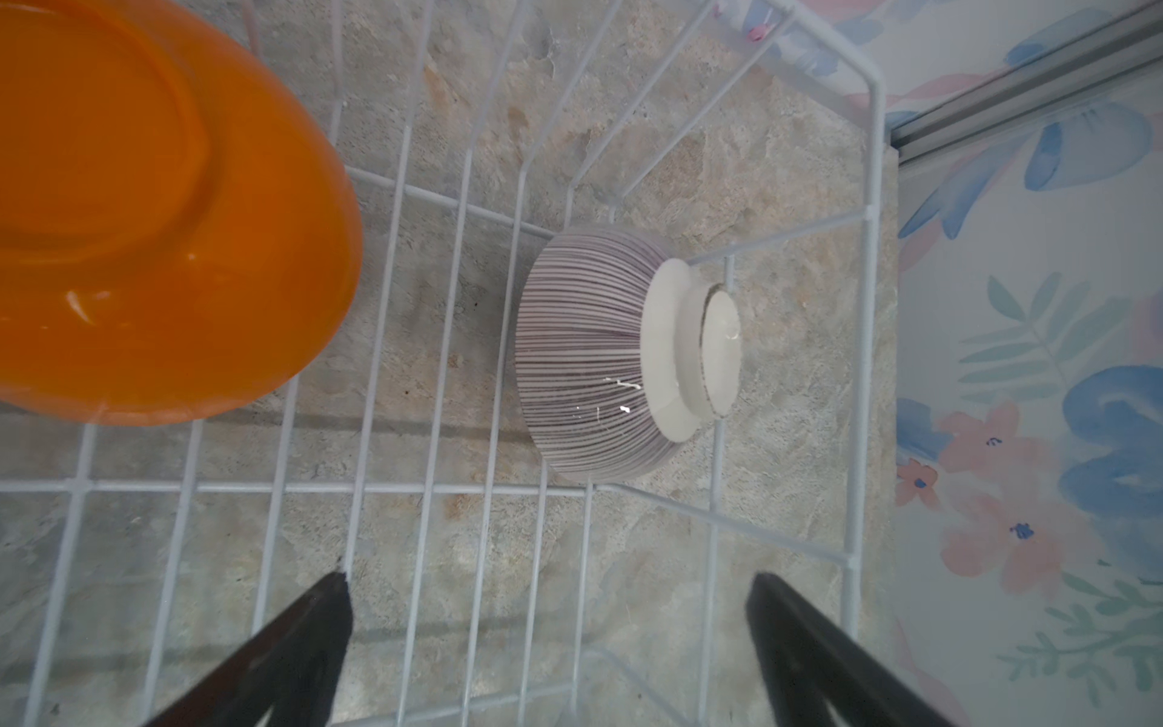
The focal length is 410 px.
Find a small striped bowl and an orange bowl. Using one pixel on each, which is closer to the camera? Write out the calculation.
Small striped bowl: pixel (591, 352), depth ≈ 14.2 cm
Orange bowl: pixel (158, 220), depth ≈ 8.9 cm
Depths: 8.9 < 14.2
Answer: orange bowl
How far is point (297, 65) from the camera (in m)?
0.170
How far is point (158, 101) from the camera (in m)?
0.089
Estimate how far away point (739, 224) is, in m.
0.281
